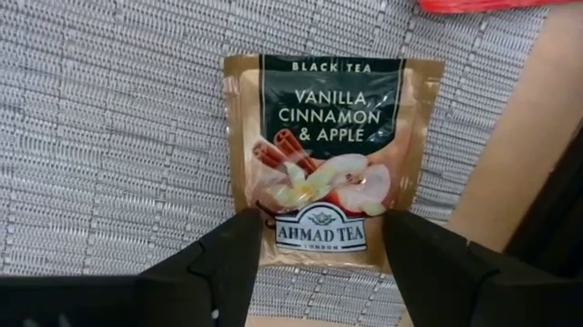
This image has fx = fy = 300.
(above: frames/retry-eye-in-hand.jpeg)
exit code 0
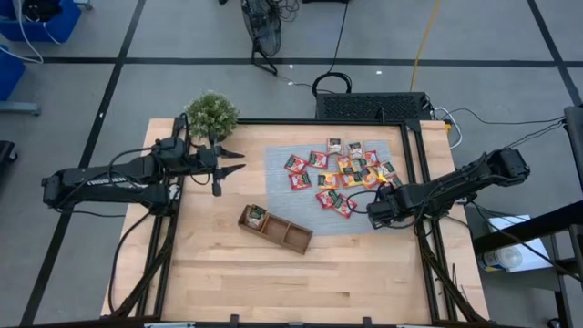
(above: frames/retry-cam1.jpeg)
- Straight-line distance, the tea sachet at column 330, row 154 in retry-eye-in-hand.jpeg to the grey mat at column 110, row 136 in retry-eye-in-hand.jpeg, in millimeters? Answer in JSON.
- {"value_mm": 60}
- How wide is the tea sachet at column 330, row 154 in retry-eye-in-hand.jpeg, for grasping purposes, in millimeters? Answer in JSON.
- {"value_mm": 59}
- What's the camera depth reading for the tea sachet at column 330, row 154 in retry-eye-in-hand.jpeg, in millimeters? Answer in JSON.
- {"value_mm": 88}
